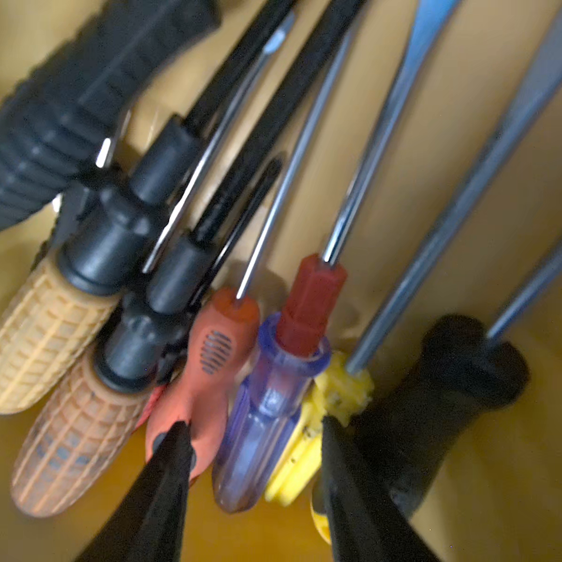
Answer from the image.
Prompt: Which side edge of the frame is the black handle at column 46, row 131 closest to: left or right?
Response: left

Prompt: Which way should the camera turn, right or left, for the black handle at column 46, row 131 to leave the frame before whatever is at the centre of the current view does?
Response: right

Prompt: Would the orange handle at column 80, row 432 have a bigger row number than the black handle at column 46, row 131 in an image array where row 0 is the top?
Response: yes

